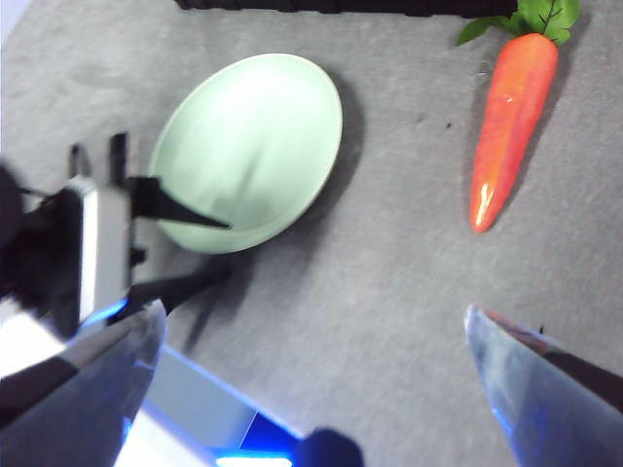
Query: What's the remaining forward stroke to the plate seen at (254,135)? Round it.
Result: 0.32 meters.
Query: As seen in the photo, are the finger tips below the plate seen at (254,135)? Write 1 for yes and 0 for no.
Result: 1.
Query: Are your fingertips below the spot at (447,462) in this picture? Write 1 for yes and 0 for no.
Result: 0.
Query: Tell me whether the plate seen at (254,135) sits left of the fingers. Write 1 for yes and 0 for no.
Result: 1
